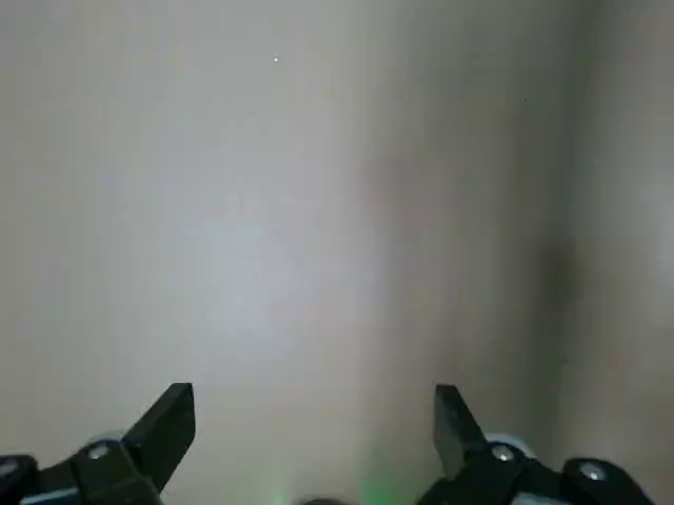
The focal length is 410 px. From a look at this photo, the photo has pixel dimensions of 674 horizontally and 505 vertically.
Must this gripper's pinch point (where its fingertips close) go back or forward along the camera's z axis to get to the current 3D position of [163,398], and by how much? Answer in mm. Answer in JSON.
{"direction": "back", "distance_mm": 29}

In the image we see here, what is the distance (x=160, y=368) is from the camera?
2.036 ft

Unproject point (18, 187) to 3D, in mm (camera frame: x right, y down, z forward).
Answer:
(-437, -96, 552)

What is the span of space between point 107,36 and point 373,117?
352 millimetres

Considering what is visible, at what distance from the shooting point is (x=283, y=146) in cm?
54.9

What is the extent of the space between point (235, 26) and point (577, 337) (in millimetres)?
659

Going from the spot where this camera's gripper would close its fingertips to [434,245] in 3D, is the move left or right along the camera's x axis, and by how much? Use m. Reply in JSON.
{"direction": "right", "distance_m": 0.145}

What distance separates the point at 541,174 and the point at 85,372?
73.3cm

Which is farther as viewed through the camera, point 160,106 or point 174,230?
point 174,230

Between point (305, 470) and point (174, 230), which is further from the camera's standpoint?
point (305, 470)

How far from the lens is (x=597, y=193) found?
0.57 m

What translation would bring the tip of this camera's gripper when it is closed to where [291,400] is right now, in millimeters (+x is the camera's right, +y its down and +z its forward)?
(-66, 172, 483)

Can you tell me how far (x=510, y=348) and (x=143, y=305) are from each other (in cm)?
55.5

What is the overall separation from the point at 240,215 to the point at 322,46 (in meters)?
0.25

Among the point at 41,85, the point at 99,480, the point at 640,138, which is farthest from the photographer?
the point at 640,138

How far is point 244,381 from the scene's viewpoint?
2.064ft

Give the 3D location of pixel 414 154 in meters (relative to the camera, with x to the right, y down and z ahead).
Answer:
(0.103, -0.142, 0.556)

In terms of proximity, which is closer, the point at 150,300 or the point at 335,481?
the point at 150,300

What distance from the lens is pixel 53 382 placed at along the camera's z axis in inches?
24.46

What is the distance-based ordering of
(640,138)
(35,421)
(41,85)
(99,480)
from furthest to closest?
1. (35,421)
2. (640,138)
3. (41,85)
4. (99,480)

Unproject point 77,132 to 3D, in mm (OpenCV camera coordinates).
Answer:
(-347, -168, 538)

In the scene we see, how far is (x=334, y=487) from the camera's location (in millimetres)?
680

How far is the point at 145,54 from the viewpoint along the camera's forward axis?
51.8cm

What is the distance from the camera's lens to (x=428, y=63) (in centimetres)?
53.0

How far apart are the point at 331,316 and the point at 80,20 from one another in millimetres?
505

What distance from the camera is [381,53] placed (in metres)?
0.53

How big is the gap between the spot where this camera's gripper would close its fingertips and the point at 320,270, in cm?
43.6
